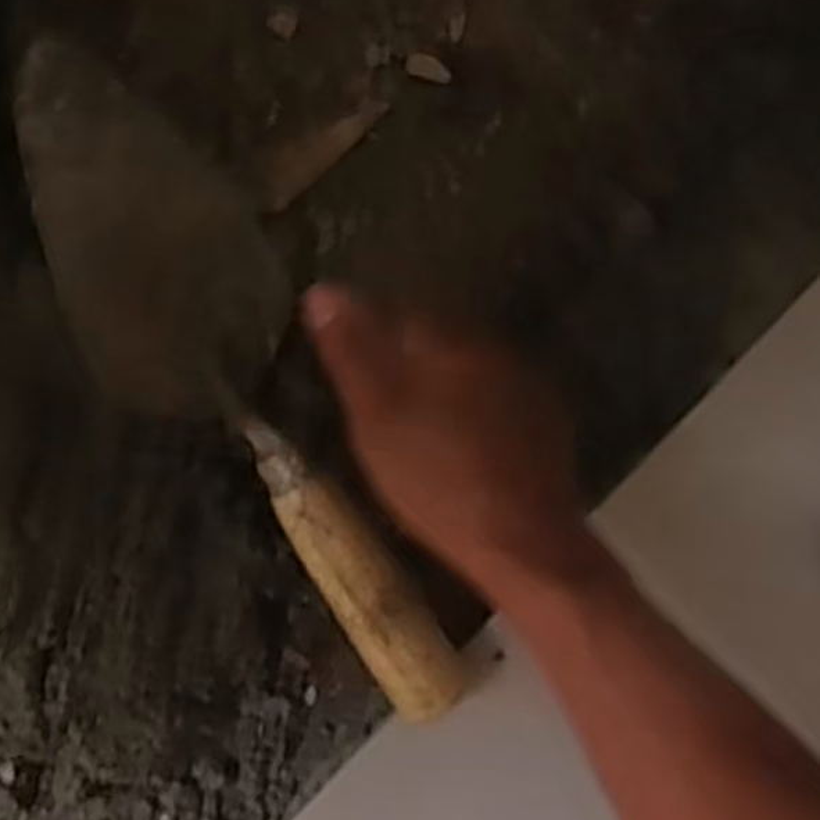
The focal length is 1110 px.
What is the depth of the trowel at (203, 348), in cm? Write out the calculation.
Edge pixels: (35, 39), (447, 708)
True span ≈ 32.0 cm
Apparent span = √((447 - 35)² + (708 - 39)²) = 786 px
Distance from the camera = focal length · true span / apparent span = 1110 · 32.0 / 786 = 45.2 cm
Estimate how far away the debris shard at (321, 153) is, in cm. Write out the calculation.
Edge pixels: (264, 210), (385, 101)
True span ≈ 7.3 cm
Apparent span = √((385 - 264)² + (210 - 101)²) = 163 px
Distance from the camera = focal length · true span / apparent span = 1110 · 7.3 / 163 = 49.7 cm
